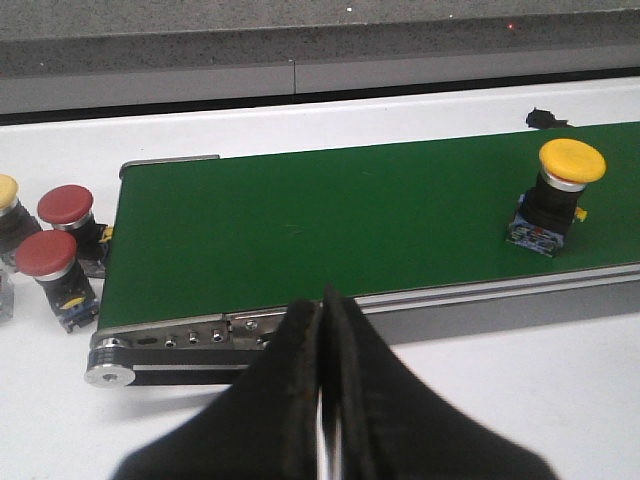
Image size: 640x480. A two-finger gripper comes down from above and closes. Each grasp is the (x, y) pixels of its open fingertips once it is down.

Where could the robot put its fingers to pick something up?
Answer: [[511, 173], [603, 210]]

